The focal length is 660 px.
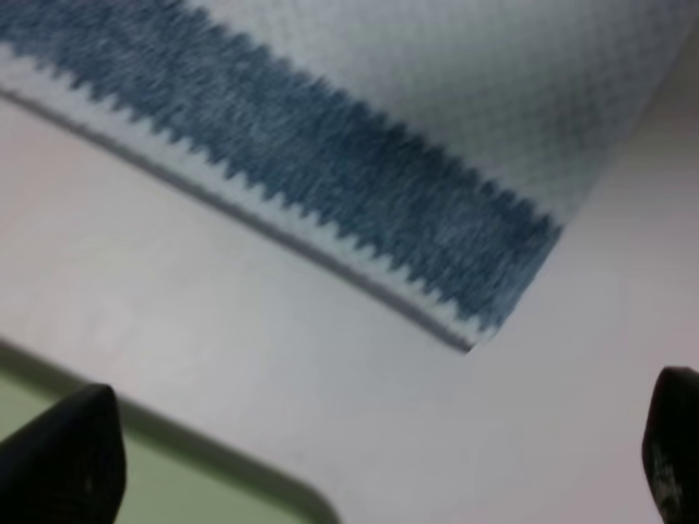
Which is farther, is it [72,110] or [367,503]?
[367,503]

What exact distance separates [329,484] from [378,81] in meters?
0.165

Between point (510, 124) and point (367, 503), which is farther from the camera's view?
point (367, 503)

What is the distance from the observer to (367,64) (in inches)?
9.78

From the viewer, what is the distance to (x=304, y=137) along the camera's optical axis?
0.249m

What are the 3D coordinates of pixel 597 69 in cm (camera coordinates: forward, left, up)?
(24.7, -9.2, 7.0)

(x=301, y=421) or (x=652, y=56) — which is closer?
(x=652, y=56)

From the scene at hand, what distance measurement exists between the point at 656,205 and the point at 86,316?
0.747ft

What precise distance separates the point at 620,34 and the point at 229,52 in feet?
0.470

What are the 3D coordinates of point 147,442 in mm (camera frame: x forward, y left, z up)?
(273, 82, -75)

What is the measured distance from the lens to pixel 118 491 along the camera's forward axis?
108 millimetres

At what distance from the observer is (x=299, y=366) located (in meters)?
0.271

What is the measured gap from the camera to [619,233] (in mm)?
260

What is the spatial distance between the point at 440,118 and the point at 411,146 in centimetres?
1.5

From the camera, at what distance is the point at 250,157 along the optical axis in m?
0.250

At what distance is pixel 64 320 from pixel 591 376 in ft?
0.699

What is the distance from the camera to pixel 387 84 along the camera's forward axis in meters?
0.250

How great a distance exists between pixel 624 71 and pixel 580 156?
0.112 feet

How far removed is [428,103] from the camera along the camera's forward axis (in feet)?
0.820

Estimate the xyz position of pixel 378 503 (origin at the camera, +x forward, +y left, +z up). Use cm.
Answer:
(28.2, -1.3, -10.4)

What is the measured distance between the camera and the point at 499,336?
26.8 centimetres
